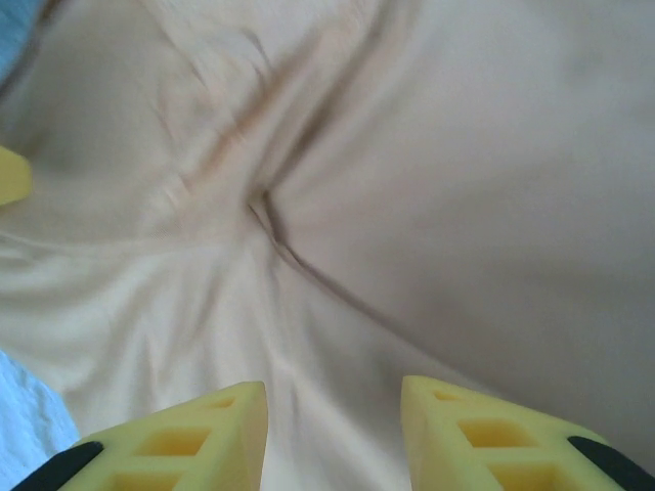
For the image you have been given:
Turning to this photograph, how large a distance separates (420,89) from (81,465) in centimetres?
12.9

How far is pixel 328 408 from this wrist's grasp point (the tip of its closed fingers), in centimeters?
3.9

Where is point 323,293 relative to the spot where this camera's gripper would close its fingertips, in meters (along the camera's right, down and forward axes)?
(-0.003, -0.020, 0.041)

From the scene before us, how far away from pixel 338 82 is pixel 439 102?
0.120ft

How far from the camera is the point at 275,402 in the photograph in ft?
0.444

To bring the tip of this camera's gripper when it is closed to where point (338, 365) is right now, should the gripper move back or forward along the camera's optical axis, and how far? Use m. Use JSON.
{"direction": "forward", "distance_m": 0.036}

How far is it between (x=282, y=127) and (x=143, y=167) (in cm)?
6.5

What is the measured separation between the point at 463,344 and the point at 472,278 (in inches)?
0.77

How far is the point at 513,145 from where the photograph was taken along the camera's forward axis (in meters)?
0.118

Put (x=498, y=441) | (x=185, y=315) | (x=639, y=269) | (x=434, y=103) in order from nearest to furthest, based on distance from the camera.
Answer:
(x=498, y=441) → (x=639, y=269) → (x=434, y=103) → (x=185, y=315)

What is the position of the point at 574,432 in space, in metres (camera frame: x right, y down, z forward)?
(0.040, 0.030, 0.064)

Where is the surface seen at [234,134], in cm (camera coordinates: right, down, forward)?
(-3.6, -4.3, 15.3)

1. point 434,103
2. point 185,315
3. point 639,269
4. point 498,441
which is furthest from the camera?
point 185,315

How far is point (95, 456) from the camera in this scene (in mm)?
61

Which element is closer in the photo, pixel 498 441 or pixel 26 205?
pixel 498 441

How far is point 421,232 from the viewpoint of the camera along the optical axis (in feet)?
0.411

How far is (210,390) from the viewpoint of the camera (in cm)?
14.5

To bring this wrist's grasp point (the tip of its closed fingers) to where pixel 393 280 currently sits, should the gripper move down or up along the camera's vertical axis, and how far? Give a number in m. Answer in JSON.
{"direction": "up", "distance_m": 0.024}

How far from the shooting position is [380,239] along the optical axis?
12.9 centimetres

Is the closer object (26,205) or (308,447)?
(308,447)

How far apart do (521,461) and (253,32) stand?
162mm

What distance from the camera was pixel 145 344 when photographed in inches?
6.20

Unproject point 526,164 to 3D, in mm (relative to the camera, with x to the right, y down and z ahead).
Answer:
(58, -24, 117)

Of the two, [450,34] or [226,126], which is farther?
[226,126]

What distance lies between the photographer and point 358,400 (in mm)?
126

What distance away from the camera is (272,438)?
0.135 metres

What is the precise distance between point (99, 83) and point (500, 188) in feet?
0.586
